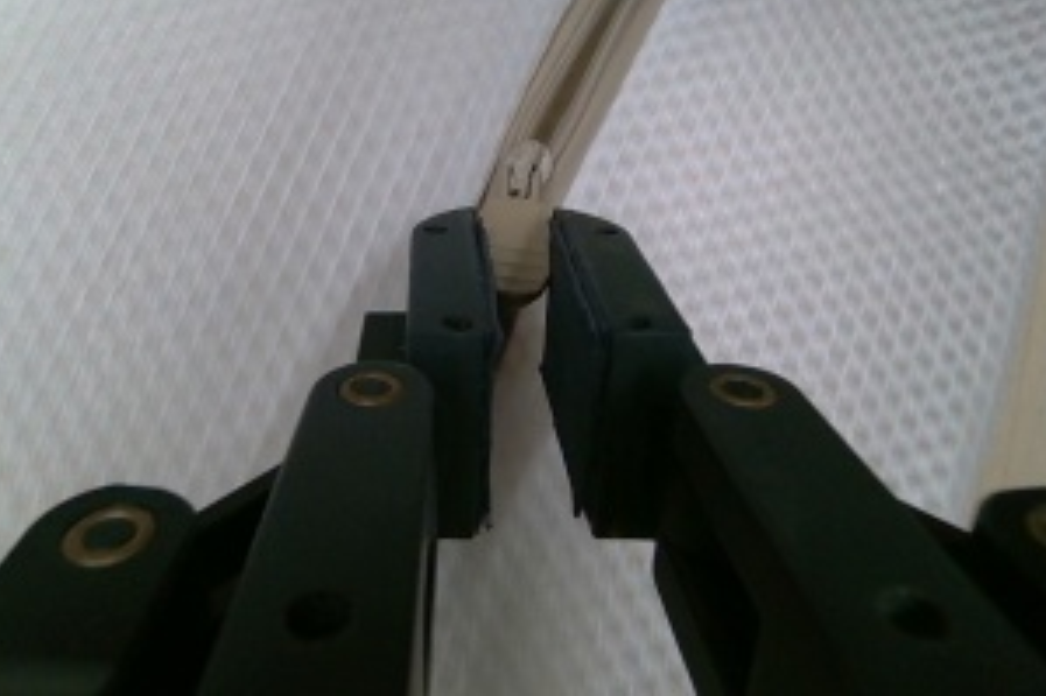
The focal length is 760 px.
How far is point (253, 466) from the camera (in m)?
0.110
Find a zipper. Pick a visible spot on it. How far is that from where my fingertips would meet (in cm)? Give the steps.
Where the fingertips would meet: at (526, 327), depth ≈ 11.4 cm
Zipper: at (606, 19), depth ≈ 13.0 cm
Ahead = object depth − fingertip depth = 13.0 − 11.4 = 1.6 cm
Right of the fingertips ≈ 1.5 cm
Down from the fingertips ≈ -5.2 cm
Total distance = √(ahead² + right² + down²) = √(1.6² + 1.5² + (-5.2)²) = 5.6 cm
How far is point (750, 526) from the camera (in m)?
0.056
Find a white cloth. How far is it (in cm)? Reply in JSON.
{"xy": [176, 61], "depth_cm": 12.3}
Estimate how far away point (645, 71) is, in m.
0.126
